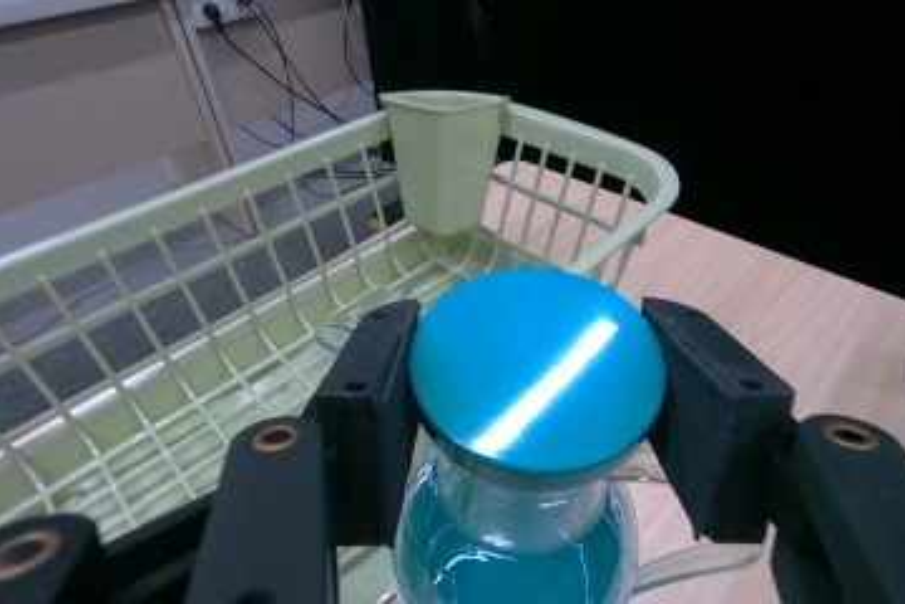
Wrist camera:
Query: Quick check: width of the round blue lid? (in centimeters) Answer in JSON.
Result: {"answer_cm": 3.8}
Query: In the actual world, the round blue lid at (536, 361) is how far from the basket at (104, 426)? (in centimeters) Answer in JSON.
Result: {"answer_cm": 35.6}
